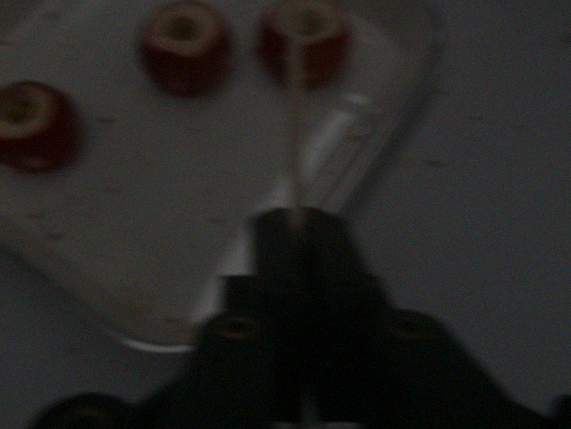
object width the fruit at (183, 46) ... 30 mm
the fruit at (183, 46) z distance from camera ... 155 mm
